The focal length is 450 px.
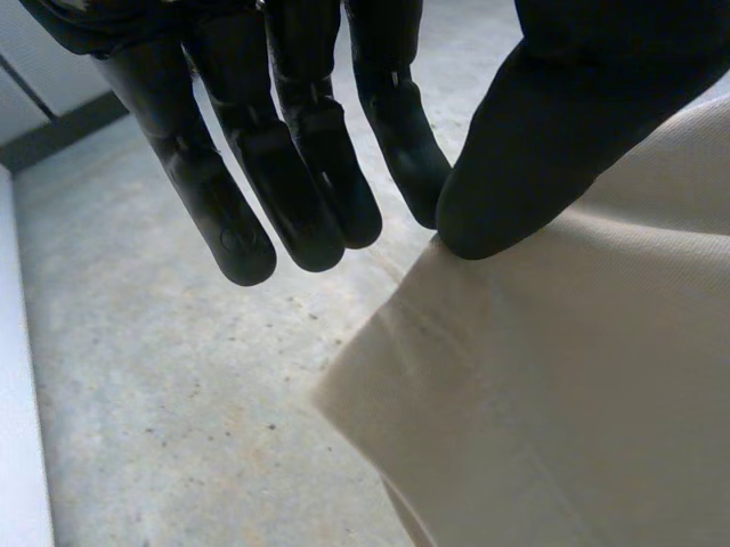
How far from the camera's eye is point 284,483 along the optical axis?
1.772ft

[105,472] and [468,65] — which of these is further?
[468,65]

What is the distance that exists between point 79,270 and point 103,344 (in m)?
0.219

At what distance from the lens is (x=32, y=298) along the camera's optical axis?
2.792ft

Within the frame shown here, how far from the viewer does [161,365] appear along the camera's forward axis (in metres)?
0.688

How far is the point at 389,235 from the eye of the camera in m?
0.742

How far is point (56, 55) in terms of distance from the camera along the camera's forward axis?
108.3 cm

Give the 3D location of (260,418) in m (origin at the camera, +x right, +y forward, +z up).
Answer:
(-0.141, 0.598, -0.190)

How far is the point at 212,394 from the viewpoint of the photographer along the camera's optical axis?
63.6 cm

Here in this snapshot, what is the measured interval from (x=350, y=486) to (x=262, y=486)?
111 millimetres

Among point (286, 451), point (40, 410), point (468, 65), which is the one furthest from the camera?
point (468, 65)

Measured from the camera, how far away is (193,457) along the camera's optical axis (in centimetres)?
58.6

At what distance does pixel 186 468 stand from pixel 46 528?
178 millimetres

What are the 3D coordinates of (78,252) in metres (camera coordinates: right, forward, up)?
(-0.587, 0.906, 0.051)

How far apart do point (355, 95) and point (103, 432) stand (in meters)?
0.830

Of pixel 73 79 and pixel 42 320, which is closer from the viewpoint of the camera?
pixel 42 320

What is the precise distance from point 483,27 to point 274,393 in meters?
0.991

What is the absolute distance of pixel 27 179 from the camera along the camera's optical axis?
3.721 ft

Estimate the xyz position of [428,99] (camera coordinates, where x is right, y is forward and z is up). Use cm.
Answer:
(13.2, 95.1, 37.9)

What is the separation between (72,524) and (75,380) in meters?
0.226

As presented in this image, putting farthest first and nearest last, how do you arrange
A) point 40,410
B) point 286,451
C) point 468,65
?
point 468,65 → point 40,410 → point 286,451

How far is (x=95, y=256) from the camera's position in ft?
2.899

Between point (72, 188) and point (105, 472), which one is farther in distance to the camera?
point (72, 188)
